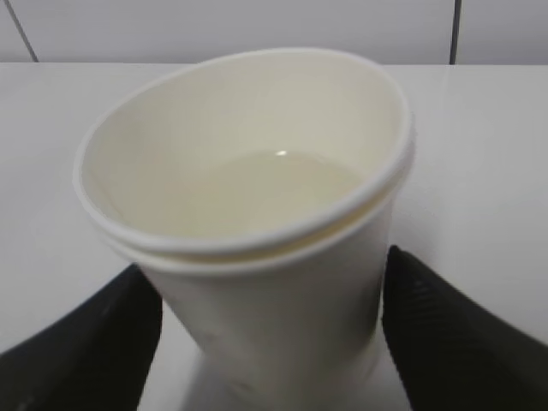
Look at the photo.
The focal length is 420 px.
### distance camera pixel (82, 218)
21.6 cm

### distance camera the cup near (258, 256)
7.2 cm

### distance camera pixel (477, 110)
23.1 cm

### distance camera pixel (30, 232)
21.4 cm

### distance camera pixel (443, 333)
8.5 cm

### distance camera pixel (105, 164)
9.7 cm

